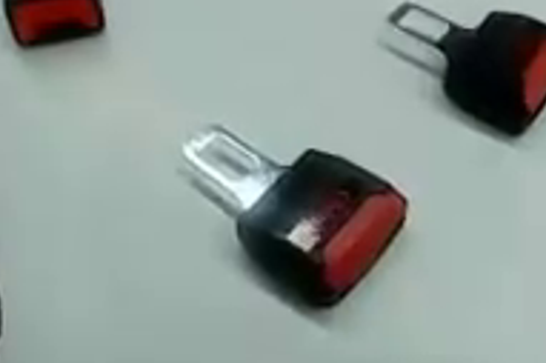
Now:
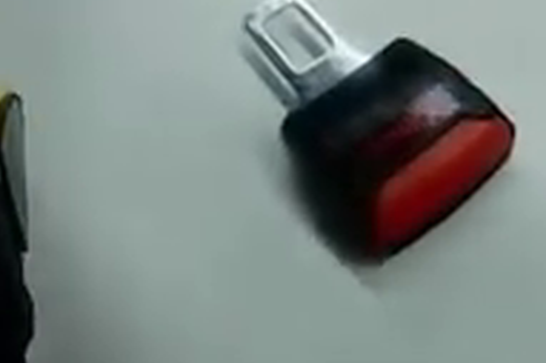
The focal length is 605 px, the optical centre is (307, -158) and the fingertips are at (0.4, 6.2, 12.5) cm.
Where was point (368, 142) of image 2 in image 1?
[303, 223]
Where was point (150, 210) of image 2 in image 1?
[138, 310]
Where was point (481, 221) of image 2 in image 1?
[394, 279]
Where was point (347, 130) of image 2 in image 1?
[285, 218]
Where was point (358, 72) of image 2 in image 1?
[283, 178]
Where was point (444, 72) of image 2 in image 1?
[348, 167]
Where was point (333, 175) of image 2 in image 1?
[280, 256]
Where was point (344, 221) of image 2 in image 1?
[292, 291]
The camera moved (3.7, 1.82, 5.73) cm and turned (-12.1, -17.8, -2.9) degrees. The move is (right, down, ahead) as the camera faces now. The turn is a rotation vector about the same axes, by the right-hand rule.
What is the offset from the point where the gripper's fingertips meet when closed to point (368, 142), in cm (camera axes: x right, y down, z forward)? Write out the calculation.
Match in image 1: (303, 223)
Lens distortion: too large to triangulate
Depth ≈ 13.2 cm
Right of the camera ≈ 1.5 cm
Down from the camera ≈ 7.2 cm
Offset = (right, down, depth) − fingertips = (1.5, 7.2, 13.2) − (0.4, 6.2, 12.5) = (1.1, 1.0, 0.7) cm
Between the fingers? maybe
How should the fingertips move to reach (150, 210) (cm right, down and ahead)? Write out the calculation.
Match in image 1: (138, 310)
Lens distortion: too large to triangulate
Depth ≈ 14.9 cm
Right of the camera ≈ -4.6 cm
Down from the camera ≈ 10.8 cm
Offset = (right, down, depth) − fingertips = (-4.6, 10.8, 14.9) − (0.4, 6.2, 12.5) = (-5.0, 4.6, 2.4) cm
Between the fingers? no
